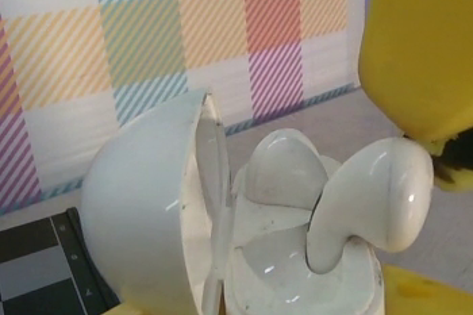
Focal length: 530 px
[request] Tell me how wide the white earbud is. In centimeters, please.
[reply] 1.7 centimetres
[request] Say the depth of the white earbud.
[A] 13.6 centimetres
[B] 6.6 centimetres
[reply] B
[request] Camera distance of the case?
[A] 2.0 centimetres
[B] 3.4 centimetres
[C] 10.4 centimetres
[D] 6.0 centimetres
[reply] D
